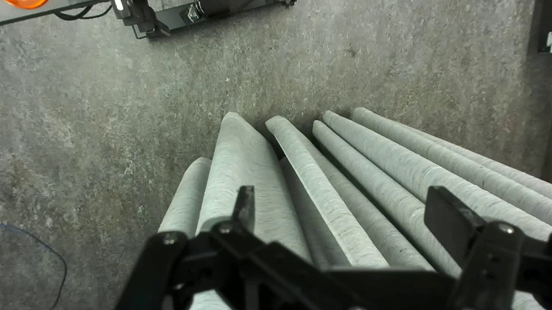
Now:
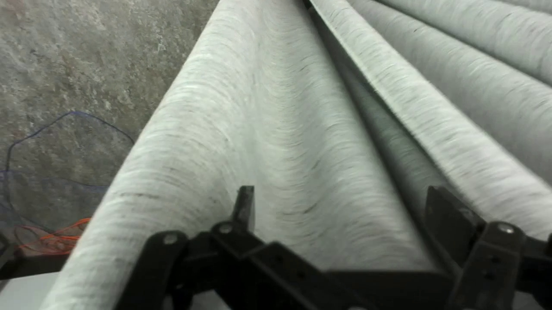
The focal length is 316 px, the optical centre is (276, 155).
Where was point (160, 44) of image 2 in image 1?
[128, 168]
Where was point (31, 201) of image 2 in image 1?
out of view
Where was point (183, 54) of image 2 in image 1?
[150, 180]
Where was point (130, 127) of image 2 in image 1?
[68, 249]
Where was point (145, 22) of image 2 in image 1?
[118, 146]
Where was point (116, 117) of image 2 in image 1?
[54, 236]
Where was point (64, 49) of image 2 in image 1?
[19, 159]
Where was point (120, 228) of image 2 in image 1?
out of view
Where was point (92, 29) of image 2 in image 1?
[58, 144]
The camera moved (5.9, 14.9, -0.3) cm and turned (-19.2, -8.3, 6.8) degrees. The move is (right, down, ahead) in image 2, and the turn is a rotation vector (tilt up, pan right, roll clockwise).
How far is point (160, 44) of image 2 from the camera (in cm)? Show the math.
Match in image 1: (128, 168)
Lens distortion: small
Without the rotation = (128, 168) rotated by (19.2, 8.3, -6.8) degrees = (173, 77)
Shift in y = 77 - 44 = 33 px
Pixels from centre = 77 - 155 = -78 px
Depth = (focal length · move down - pixels from centre · move ahead) / shift = (316 · 14.9 - (-78) · (-0.3)) / 33 = (4708.4 - 23.4) / 33 = 4685 / 33 = 142.0 cm
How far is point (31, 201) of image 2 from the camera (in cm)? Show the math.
Match in image 1: out of view, so can't triangulate
Depth ≈ 189.4 cm
